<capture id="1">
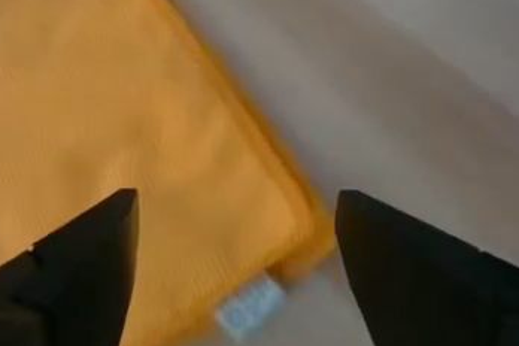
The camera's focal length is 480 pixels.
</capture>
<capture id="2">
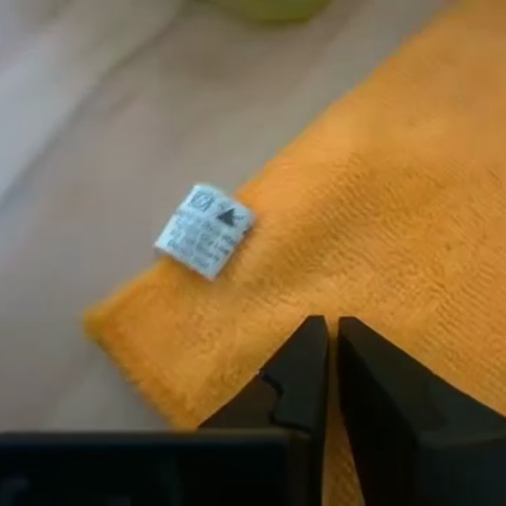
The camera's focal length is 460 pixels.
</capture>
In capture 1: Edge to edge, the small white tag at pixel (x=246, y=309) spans 1.2 centimeters.
